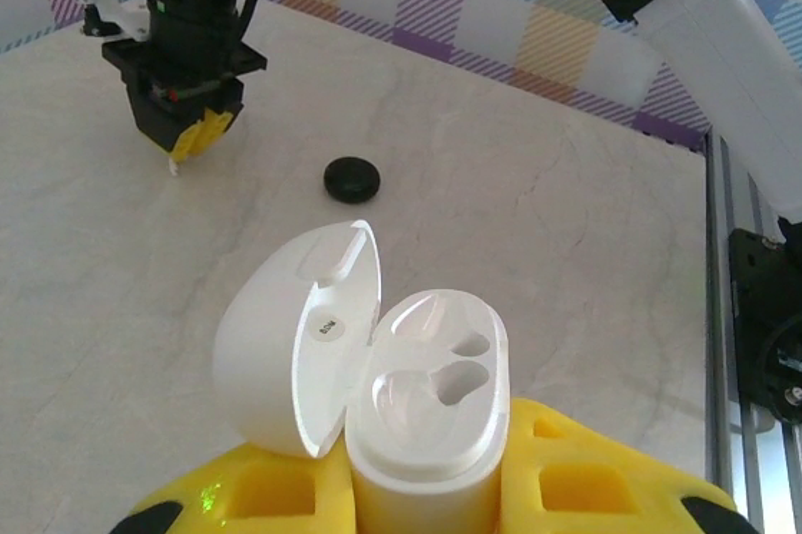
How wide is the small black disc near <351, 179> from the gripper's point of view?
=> approx. 4.8 cm
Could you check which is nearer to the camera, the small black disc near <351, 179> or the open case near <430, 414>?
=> the open case
